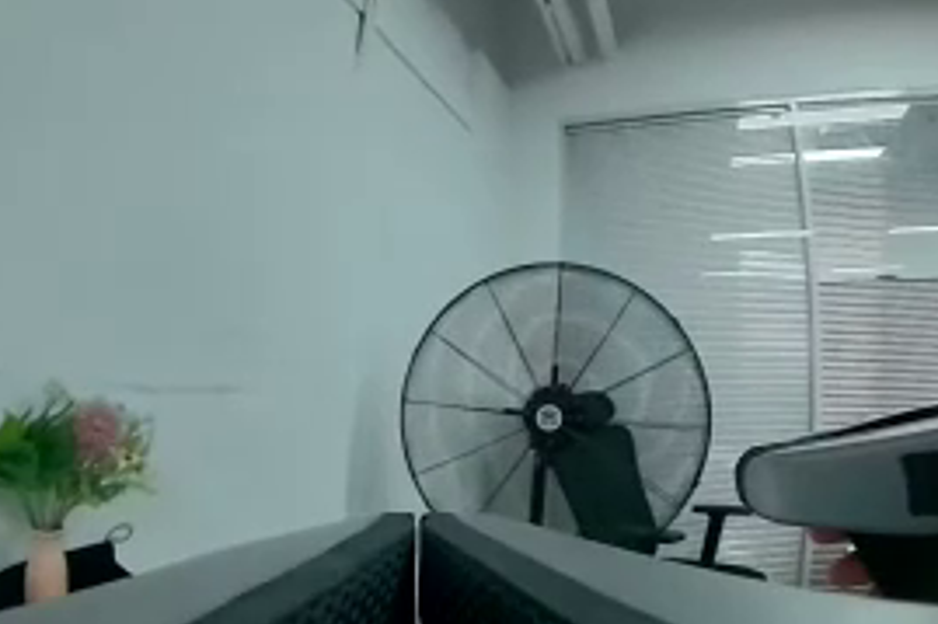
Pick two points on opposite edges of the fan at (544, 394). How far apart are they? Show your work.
True size ≈ 75.3 cm
Opposite edges: (408, 366), (709, 429)
Size in pixels = √((709 − 408)² + (429 − 366)²) = 308 px
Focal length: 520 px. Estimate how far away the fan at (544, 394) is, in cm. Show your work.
Distance from the camera = focal length × true size ÷ size in pixels = 520 × 75.3 ÷ 308 = 127.1 cm
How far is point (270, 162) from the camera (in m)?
1.12
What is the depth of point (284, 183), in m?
1.16
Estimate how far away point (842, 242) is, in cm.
183.5
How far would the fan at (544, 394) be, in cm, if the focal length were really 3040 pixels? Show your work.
Distance from the camera = focal length × true size ÷ size in pixels = 3040 × 75.3 ÷ 308 = 743.2 cm
